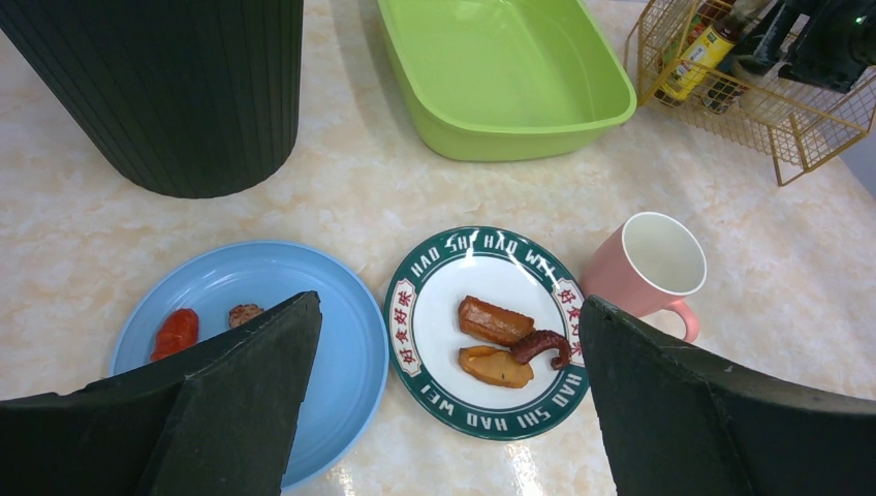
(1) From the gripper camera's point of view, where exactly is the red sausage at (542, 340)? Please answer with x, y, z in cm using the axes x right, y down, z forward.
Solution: 8.4, 7.9, 38.4
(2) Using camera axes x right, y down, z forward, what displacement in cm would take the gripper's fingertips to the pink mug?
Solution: 16.2, 1.3, 22.8
